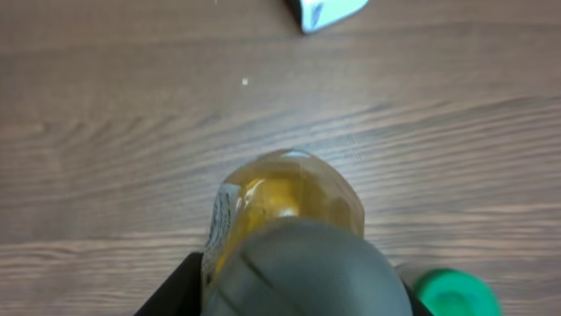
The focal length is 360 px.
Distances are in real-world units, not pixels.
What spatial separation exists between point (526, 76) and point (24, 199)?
0.562 m

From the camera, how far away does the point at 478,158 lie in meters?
0.385

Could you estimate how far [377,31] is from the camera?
0.410m

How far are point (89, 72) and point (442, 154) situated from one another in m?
0.395

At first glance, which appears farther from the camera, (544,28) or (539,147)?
(544,28)

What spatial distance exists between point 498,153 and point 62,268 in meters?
0.465

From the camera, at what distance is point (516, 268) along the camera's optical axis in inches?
14.30

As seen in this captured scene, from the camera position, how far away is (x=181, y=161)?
0.367m

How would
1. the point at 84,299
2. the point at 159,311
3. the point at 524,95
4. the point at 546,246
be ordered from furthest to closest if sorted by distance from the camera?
the point at 524,95, the point at 546,246, the point at 84,299, the point at 159,311

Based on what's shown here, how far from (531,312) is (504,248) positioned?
63 mm

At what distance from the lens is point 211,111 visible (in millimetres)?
380

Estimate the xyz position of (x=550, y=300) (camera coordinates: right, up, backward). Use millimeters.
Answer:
(271, -142, -359)

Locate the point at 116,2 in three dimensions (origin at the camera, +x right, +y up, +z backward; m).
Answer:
(-0.191, 0.180, -0.401)

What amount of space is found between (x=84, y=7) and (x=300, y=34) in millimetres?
251

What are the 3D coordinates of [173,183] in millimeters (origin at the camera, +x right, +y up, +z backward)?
(-109, -26, -362)

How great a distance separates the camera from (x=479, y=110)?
39.6 centimetres

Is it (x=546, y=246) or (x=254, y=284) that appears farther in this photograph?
(x=546, y=246)

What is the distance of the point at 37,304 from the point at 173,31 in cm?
31.0

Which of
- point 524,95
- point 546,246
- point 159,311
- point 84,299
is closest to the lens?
point 159,311

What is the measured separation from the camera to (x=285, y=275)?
6.5cm

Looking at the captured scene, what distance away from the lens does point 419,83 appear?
399 millimetres

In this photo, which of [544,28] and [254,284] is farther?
[544,28]

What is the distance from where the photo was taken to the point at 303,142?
14.89 inches
